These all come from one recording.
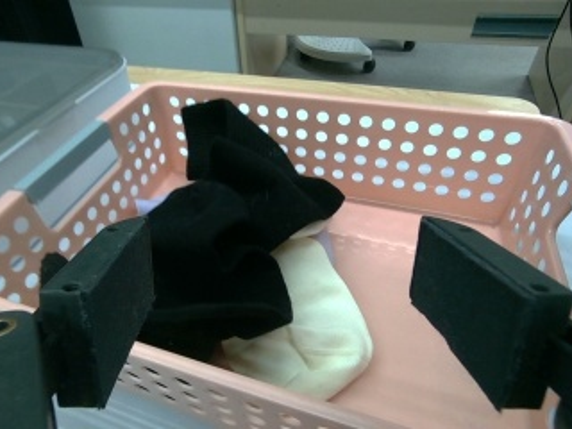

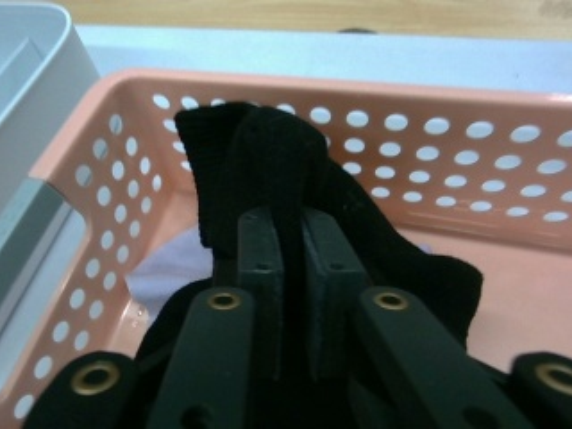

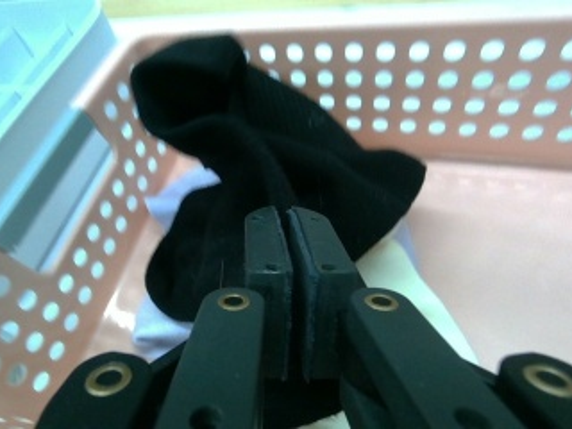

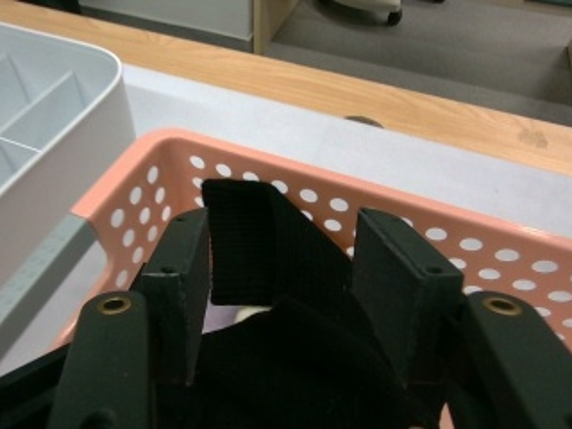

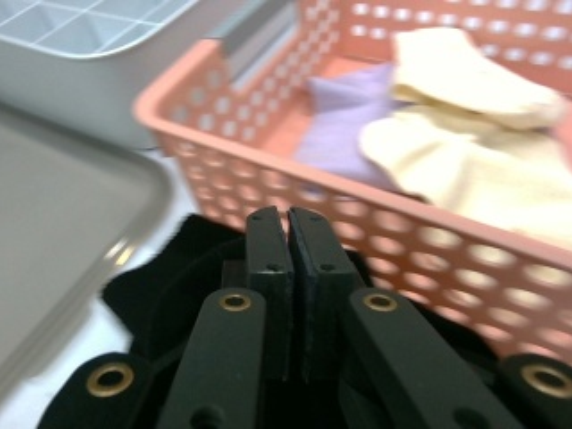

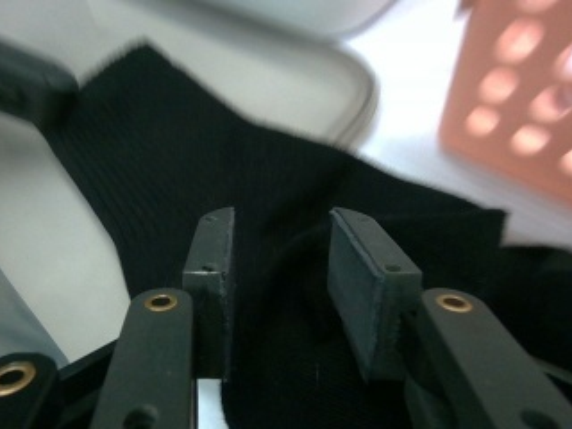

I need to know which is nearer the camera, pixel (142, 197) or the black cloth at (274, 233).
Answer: black cloth at (274, 233)
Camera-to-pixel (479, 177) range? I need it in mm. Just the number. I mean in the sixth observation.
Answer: 151
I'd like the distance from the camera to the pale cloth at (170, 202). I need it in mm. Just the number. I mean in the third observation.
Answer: 221
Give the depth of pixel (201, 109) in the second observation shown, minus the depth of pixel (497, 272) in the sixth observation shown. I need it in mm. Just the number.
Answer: 69
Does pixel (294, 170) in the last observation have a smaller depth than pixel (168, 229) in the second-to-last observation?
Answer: Yes
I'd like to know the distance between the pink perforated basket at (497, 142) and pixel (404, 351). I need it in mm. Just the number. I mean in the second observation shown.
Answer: 123
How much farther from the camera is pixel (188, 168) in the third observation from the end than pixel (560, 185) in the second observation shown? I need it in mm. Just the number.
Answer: 37
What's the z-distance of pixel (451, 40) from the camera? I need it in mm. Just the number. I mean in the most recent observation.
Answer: 192
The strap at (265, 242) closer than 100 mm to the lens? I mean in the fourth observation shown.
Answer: No
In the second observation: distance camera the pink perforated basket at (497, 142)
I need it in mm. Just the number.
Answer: 155
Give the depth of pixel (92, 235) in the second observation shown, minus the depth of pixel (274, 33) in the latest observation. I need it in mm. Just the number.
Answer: -39
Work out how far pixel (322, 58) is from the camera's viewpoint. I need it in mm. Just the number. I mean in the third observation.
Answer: 201
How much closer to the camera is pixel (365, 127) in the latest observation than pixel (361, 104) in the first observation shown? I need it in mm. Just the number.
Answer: 98
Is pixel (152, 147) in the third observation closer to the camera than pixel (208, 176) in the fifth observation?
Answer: No
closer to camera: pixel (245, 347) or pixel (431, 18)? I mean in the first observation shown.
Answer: pixel (245, 347)
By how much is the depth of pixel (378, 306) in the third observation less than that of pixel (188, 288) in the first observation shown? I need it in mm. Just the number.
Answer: 129
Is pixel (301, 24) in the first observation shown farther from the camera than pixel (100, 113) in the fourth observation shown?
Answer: Yes
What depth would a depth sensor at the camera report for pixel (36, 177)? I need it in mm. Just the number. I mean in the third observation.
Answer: 166
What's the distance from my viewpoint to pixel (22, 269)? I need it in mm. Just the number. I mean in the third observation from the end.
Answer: 137
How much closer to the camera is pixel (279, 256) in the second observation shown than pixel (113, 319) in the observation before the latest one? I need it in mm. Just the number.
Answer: 104
